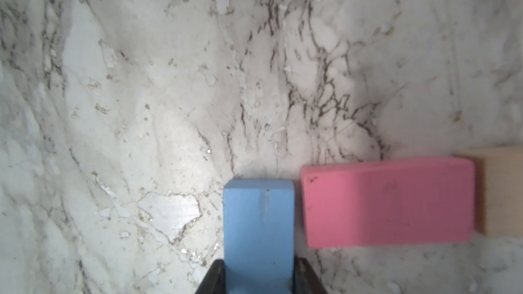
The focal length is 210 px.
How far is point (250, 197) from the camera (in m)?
0.082
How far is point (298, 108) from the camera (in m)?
0.092
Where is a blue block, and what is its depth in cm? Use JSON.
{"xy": [258, 200], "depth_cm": 8.2}
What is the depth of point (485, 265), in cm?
9.2
